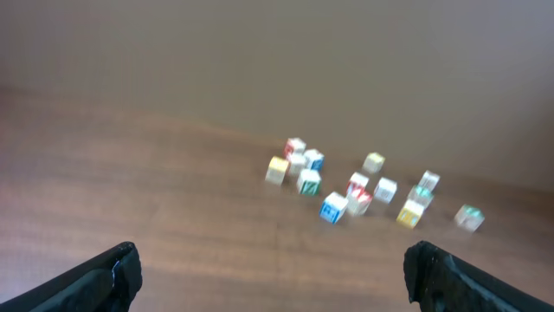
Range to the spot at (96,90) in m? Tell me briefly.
Close to 0.571 m.

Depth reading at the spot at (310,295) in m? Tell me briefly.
It's roughly 0.313 m from the lens.

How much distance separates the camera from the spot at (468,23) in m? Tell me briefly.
Maybe 0.563 m.

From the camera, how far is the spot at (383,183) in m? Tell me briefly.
It's 0.526 m away.

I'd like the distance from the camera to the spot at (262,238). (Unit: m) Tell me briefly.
The depth is 0.370 m.

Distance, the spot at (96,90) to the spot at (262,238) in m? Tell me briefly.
About 0.472 m apart.

